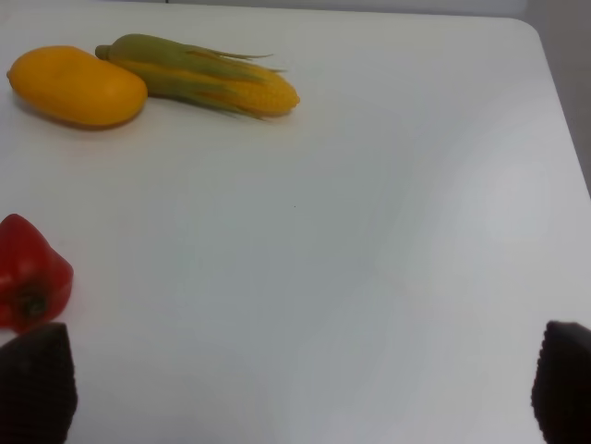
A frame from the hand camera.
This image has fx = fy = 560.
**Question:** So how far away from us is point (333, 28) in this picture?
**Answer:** Roughly 589 millimeters

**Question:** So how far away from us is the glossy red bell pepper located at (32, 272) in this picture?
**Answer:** Roughly 346 millimeters

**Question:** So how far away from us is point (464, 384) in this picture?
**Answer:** Roughly 349 millimeters

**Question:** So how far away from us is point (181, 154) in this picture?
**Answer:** Roughly 477 millimeters

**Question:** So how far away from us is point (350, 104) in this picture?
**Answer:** Roughly 514 millimeters

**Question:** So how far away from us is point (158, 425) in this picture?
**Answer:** Roughly 336 millimeters

